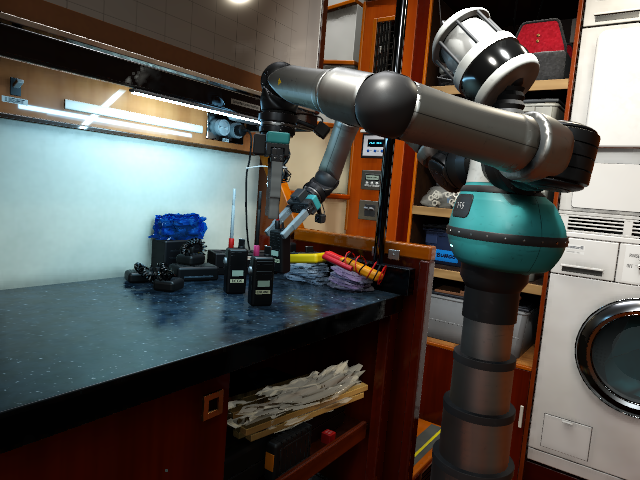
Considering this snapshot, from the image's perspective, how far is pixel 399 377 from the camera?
139.3 centimetres

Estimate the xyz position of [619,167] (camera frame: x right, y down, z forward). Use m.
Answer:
(0.956, -0.231, 1.561)

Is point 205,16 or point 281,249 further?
point 281,249

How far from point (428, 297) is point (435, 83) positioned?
1073 millimetres

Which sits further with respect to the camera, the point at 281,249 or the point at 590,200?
the point at 590,200

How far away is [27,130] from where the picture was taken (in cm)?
106.2

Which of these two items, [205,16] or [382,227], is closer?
[205,16]

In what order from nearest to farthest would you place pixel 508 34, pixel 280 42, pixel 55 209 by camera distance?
pixel 508 34, pixel 55 209, pixel 280 42

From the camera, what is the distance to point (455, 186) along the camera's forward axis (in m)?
1.035

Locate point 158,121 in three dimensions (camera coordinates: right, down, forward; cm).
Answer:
(-42.8, -31.4, 129.6)

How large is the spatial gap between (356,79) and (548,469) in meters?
1.663

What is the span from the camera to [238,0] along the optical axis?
3.677 ft

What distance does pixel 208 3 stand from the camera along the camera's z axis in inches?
41.46

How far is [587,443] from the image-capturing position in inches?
64.57

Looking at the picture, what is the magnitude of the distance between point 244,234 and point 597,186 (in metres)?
1.173

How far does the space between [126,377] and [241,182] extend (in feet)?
3.351

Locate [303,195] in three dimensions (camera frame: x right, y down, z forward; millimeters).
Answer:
(-44, -117, 1291)

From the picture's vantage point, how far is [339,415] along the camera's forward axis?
4.475 ft

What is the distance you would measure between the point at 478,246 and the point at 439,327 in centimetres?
117.8

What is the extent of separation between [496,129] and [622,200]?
1145 millimetres

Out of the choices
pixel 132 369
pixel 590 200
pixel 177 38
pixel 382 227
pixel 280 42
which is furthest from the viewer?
pixel 590 200

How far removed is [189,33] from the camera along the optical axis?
1.023 meters

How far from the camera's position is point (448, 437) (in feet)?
3.158
